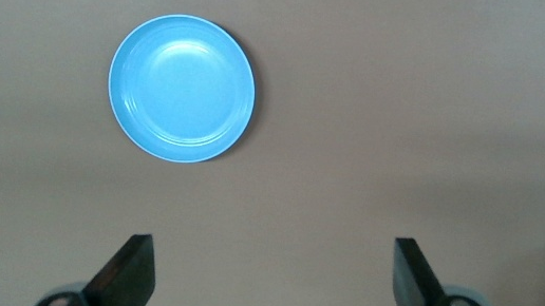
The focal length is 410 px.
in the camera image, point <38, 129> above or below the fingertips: Above.
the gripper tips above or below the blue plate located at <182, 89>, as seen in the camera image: Below.
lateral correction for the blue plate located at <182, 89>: Left.
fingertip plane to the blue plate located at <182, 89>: 15.9 in.
